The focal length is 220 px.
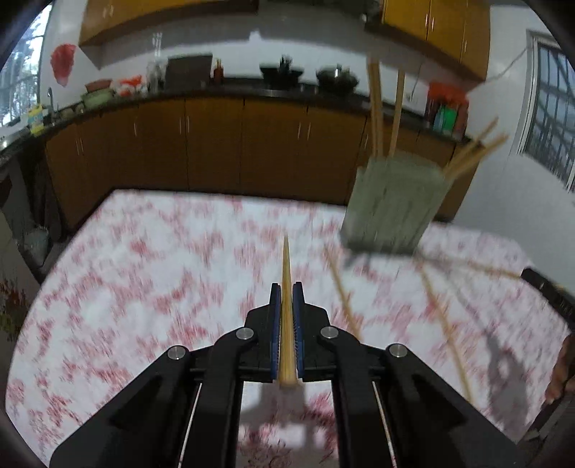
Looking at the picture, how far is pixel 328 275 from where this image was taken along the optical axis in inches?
11.15

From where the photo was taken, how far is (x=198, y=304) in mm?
221

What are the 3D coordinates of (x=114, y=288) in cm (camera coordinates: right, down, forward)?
(-21.2, 6.7, 20.7)

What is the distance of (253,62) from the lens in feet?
4.53

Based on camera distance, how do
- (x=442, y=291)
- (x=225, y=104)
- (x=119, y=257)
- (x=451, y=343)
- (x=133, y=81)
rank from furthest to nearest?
(x=133, y=81), (x=225, y=104), (x=442, y=291), (x=119, y=257), (x=451, y=343)

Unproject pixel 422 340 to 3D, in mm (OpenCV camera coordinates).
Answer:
(166, 130, 213)

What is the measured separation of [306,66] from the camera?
1.42 m

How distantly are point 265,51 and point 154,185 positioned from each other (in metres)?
1.38

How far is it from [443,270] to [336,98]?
1.33 metres

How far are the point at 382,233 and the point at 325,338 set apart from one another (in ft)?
0.86

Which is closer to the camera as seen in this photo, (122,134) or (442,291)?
(442,291)

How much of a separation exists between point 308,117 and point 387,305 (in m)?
1.25

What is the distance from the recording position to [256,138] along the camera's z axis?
4.232 ft

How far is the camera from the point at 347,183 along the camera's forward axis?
4.932 ft

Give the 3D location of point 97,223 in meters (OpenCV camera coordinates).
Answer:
(-0.333, -0.018, 0.285)

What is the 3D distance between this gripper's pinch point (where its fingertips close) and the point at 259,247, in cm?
18.0

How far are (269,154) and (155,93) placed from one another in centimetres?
96.0

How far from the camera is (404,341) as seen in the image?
21.1 cm

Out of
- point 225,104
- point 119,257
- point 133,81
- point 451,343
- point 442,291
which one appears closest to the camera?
point 451,343

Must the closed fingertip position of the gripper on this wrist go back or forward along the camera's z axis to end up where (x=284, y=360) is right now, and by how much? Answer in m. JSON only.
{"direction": "back", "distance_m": 0.051}

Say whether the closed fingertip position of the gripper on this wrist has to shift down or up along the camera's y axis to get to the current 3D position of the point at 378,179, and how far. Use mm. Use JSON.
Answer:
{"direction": "up", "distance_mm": 100}

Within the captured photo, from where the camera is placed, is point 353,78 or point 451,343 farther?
point 353,78

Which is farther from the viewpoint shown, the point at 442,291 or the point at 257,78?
the point at 257,78

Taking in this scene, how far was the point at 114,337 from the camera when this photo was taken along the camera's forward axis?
16.2 cm

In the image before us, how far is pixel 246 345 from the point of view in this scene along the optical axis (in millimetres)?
73

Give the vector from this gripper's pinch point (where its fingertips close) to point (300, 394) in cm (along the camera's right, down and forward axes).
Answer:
(1.2, 11.0, 3.1)

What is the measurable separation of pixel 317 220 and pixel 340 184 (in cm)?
122.6
